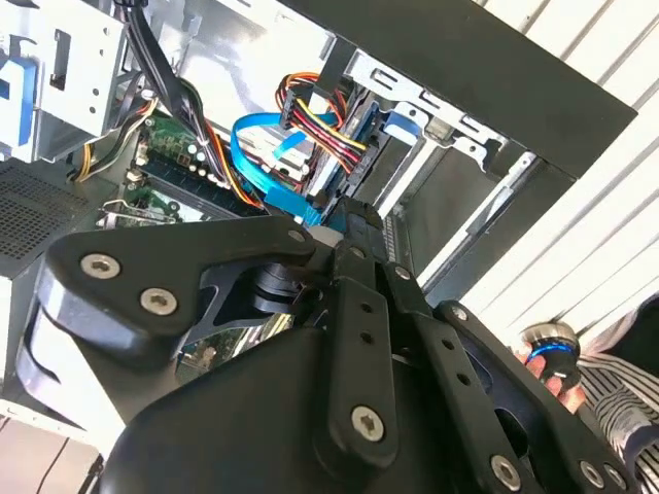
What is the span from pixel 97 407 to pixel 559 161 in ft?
0.66

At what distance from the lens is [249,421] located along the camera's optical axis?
6.5 centimetres

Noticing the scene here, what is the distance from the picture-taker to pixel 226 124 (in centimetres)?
37.2

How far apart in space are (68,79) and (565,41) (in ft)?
1.13

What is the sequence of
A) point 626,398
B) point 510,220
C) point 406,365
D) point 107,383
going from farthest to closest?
point 626,398, point 510,220, point 406,365, point 107,383

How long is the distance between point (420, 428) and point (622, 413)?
0.78 meters

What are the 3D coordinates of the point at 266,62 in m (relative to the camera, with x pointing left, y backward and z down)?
(0.052, -0.339, -0.152)

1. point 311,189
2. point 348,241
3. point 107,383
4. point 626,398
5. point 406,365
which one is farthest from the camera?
point 626,398

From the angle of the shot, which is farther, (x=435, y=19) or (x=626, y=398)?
(x=626, y=398)

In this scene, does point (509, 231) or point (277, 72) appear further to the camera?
point (277, 72)

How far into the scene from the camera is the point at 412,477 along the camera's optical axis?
0.07 meters

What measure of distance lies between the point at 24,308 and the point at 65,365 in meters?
0.32

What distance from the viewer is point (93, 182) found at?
39.4 cm

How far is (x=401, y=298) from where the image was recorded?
11.9 cm

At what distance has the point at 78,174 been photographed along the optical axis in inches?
14.83

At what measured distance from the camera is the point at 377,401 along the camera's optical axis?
0.232ft

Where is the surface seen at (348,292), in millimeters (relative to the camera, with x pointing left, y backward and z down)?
(-5, -97, 12)

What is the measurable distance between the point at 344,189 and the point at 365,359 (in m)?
0.16

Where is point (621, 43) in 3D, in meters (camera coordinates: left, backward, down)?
(-0.228, -0.314, -0.156)

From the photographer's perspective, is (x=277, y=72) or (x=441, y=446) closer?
(x=441, y=446)

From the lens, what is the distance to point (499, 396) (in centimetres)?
10.6

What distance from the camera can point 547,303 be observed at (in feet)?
1.49

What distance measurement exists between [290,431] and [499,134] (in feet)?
0.55
